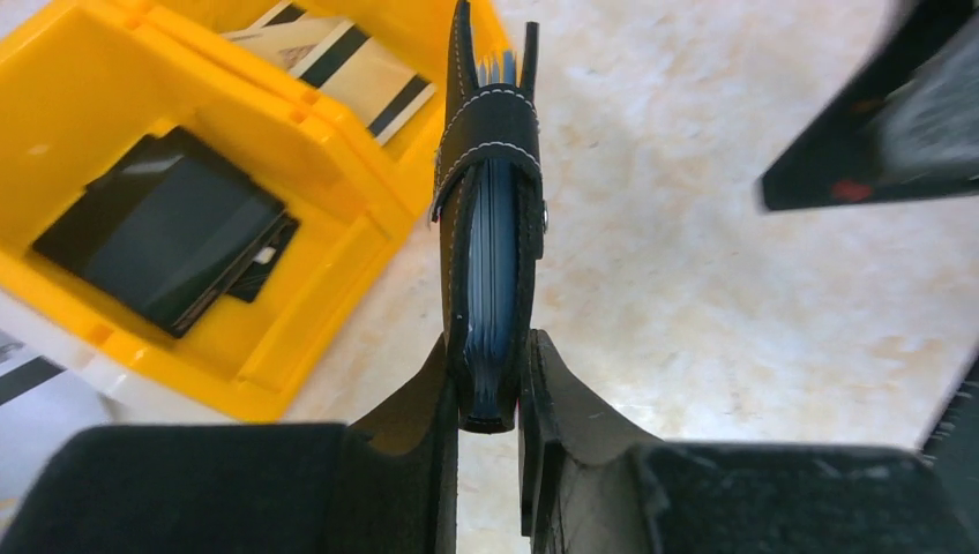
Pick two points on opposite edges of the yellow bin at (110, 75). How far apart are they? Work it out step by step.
Real span ≈ 13.4 cm
Edges: (90, 343), (250, 56)
Span in the image = √((250 - 90)² + (343 - 56)²) = 329 px
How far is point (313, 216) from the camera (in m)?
0.28
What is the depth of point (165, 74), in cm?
23.4
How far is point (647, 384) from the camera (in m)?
0.28
